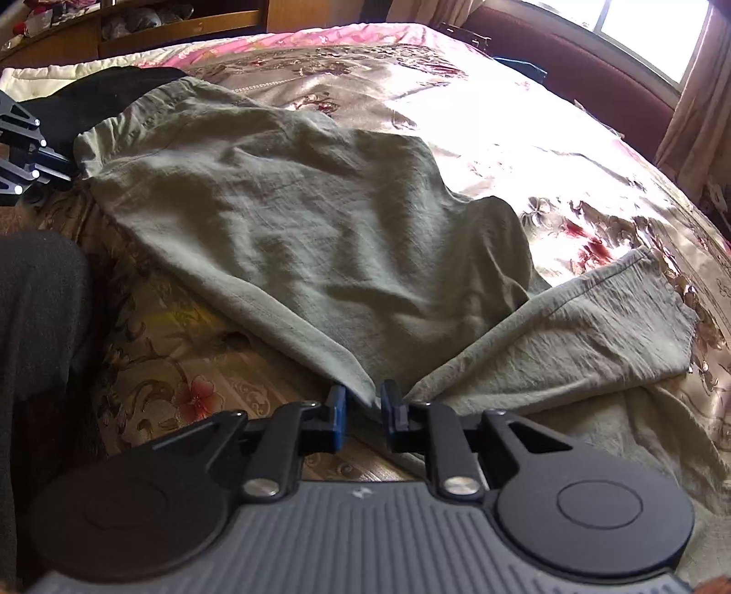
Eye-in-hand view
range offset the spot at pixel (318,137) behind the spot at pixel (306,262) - 2.1 in
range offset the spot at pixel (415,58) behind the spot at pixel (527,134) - 6.8 in
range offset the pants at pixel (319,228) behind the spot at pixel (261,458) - 5.0 in
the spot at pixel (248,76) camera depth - 14.8 in
